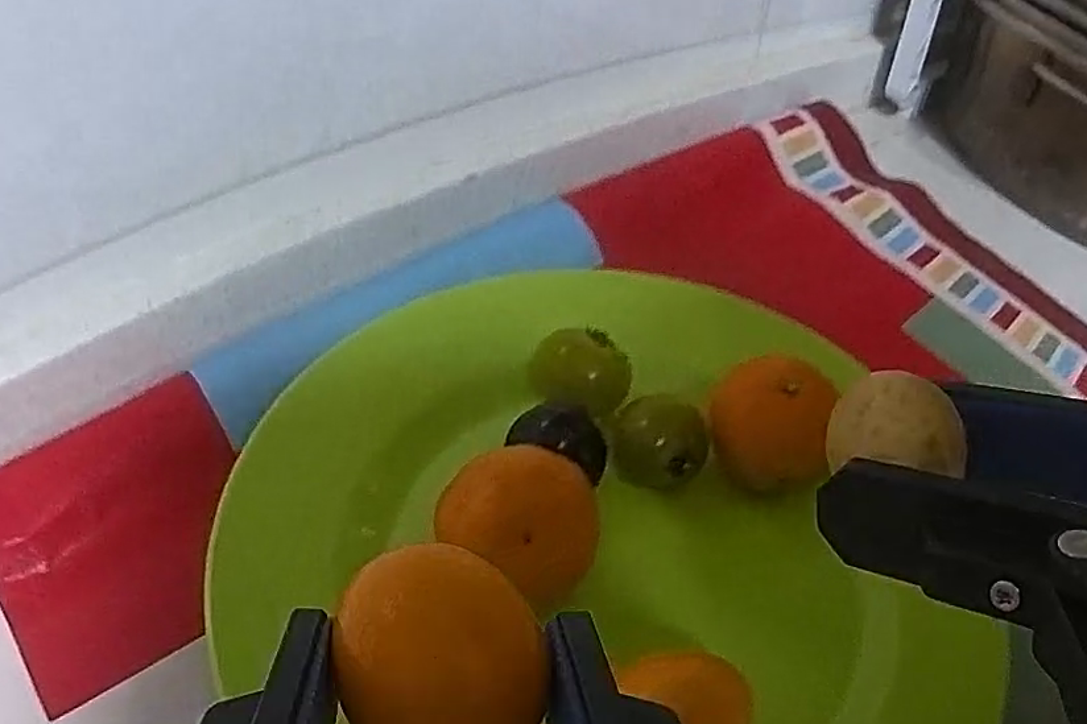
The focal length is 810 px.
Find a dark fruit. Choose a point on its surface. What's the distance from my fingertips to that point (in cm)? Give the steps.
Where the fingertips would meet: at (438, 638), depth ≈ 13.1 cm
Dark fruit: at (562, 429), depth ≈ 21.5 cm
Ahead = object depth - fingertip depth = 21.5 - 13.1 = 8.4 cm
Right of the fingertips ≈ 3.3 cm
Down from the fingertips ≈ -3.4 cm
Total distance = sqrt(ahead^2 + right^2 + down^2) = sqrt(8.4^2 + 3.3^2 + (-3.4)^2) = 9.6 cm
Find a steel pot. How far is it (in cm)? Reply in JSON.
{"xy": [1082, 137], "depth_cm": 30.7}
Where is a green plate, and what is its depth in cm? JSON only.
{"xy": [877, 685], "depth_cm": 18.2}
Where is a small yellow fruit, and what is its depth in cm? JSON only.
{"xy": [892, 417], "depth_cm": 11.6}
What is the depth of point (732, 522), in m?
0.22
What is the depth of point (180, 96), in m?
0.20
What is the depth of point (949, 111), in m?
0.39
